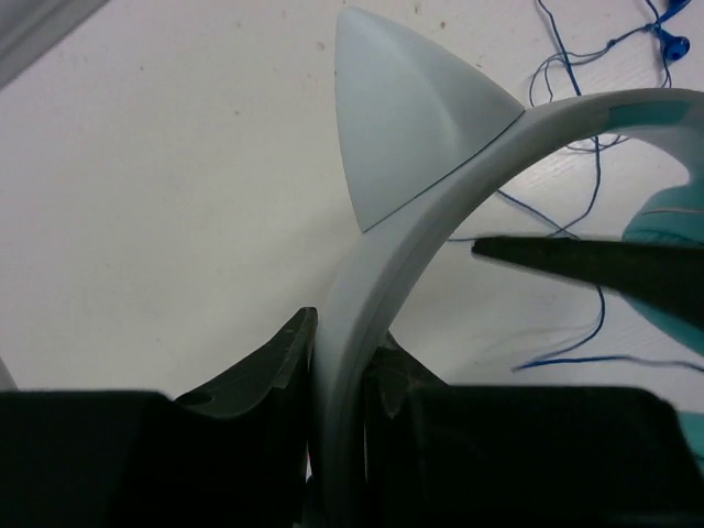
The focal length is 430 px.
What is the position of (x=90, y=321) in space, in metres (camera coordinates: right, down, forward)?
(-0.271, 0.053, 0.437)

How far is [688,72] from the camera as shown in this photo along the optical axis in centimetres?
33.7

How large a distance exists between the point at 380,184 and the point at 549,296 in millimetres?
313

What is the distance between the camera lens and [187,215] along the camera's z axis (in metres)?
0.413

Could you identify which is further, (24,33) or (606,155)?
(24,33)

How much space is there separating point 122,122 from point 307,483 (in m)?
0.427

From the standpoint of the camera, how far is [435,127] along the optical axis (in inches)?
3.53

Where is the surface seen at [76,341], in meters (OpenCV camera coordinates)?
(-0.289, 0.074, 0.441)

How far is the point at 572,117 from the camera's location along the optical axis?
89mm

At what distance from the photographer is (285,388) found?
0.262ft

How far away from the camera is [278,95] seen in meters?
0.391

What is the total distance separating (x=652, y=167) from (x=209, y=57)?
40.0 cm

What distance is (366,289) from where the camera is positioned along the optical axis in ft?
0.292

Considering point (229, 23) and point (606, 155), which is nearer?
point (606, 155)

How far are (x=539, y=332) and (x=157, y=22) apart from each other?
0.454 meters

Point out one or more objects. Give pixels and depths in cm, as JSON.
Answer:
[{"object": "pale headband", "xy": [440, 209], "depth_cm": 8.5}]

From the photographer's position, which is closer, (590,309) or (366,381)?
(366,381)

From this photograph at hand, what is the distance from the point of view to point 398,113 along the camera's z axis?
9.4 centimetres
